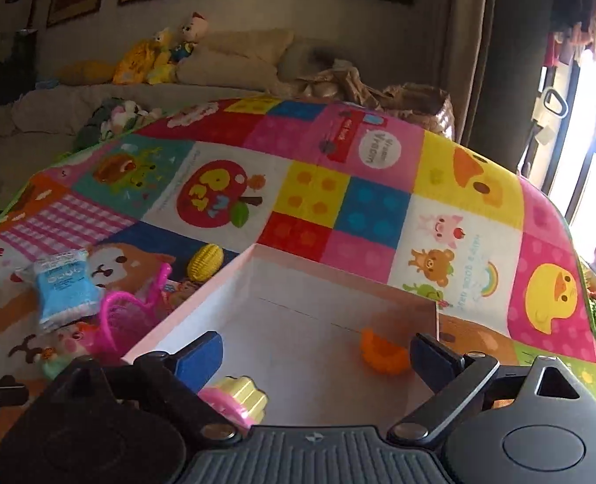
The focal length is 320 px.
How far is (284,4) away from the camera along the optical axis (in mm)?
1181

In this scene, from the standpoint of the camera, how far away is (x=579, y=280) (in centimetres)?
41.9

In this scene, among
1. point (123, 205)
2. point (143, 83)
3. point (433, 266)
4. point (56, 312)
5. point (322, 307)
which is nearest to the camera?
point (56, 312)

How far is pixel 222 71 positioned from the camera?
46.95 inches

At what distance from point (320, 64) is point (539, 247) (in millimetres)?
1093

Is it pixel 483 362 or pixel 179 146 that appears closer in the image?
pixel 483 362

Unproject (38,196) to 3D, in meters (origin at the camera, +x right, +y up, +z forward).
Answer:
(-0.521, 0.099, 0.498)

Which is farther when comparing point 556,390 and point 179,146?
point 179,146

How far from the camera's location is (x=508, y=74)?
2.374ft

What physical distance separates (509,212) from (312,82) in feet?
1.987

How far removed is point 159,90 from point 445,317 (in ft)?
4.656

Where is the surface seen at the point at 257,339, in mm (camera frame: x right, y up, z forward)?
(-41, -96, 313)

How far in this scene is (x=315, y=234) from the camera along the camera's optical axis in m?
0.495

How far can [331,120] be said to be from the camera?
1.914 ft

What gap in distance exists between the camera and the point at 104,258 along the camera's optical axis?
1.273 feet

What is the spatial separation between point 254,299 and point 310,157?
28.1cm

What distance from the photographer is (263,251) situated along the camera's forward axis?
0.344 metres
